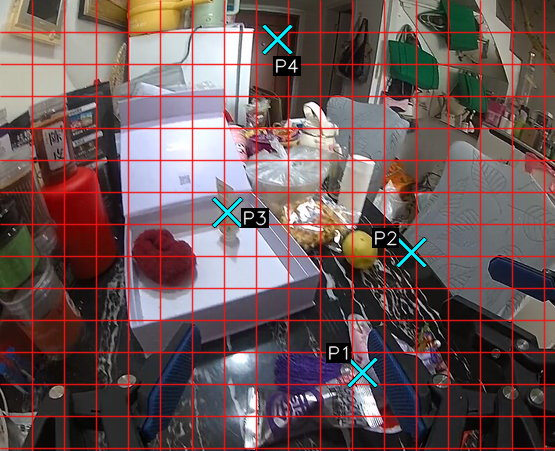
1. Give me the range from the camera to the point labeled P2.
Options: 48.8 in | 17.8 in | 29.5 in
17.8 in
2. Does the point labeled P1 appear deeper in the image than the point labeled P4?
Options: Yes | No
No
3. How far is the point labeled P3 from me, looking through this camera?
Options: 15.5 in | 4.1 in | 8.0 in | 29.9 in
15.5 in
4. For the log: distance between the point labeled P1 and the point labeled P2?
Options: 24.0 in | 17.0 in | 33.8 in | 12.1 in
12.1 in
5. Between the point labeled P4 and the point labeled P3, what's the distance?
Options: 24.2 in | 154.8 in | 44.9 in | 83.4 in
154.8 in
